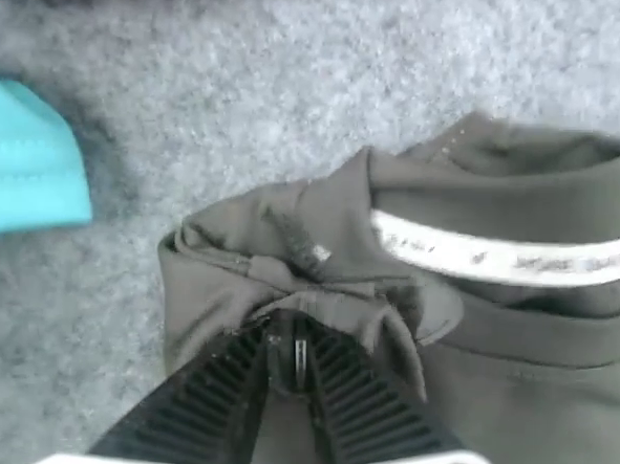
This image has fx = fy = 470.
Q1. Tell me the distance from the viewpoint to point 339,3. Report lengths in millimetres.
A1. Around 122 millimetres.

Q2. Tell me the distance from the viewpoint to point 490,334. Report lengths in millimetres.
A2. Around 130 millimetres.

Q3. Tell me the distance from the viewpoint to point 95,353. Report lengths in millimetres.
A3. Around 134 millimetres.

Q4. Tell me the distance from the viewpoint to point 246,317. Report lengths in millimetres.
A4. Around 122 millimetres.

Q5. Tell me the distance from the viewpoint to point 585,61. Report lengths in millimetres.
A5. Around 133 millimetres.

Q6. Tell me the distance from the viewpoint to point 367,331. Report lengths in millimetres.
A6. Around 122 millimetres.

